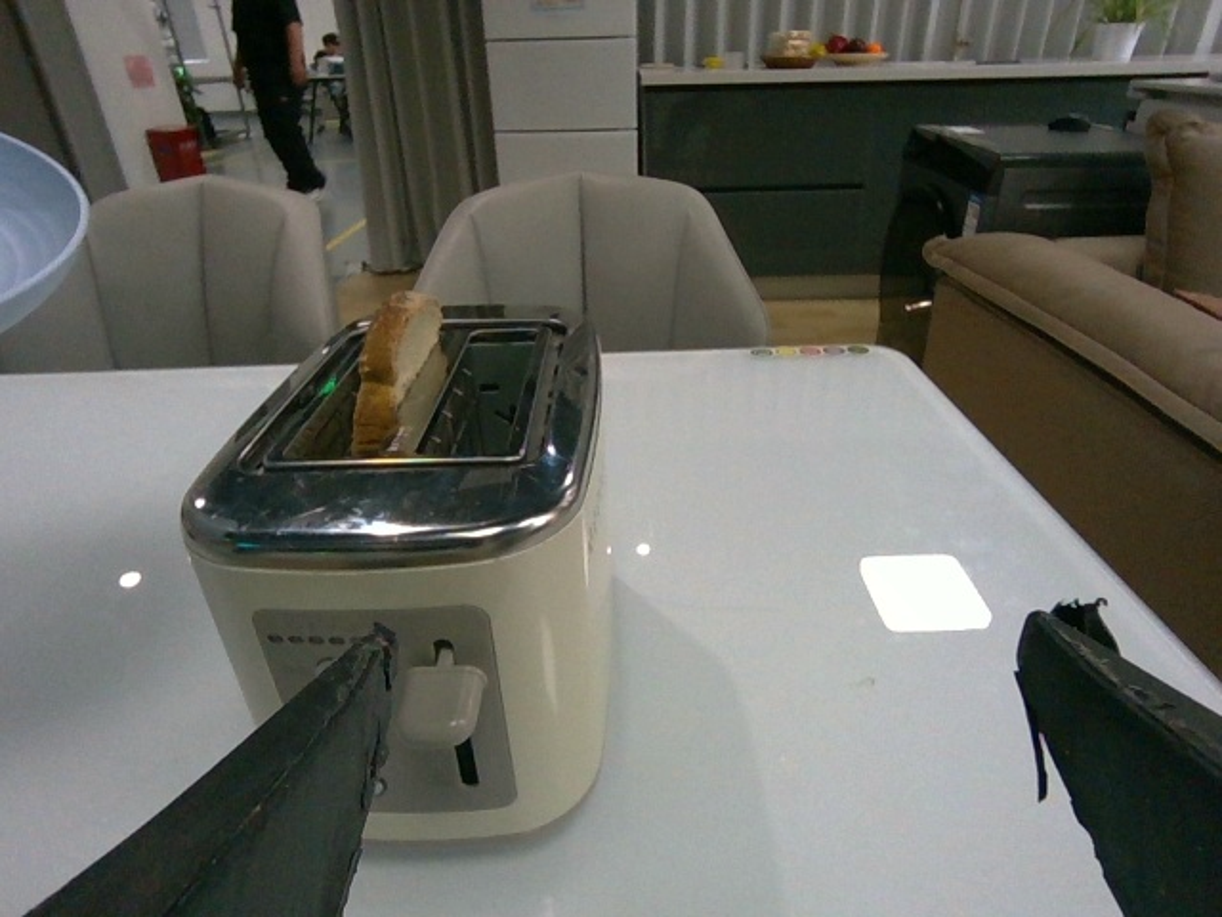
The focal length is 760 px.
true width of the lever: 26 millimeters.
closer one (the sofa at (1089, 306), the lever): The lever.
